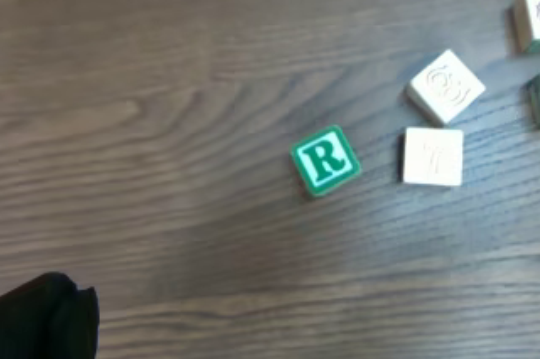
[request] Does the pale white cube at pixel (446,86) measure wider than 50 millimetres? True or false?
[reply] false
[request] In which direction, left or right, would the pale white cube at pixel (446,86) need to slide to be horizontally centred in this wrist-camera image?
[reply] left
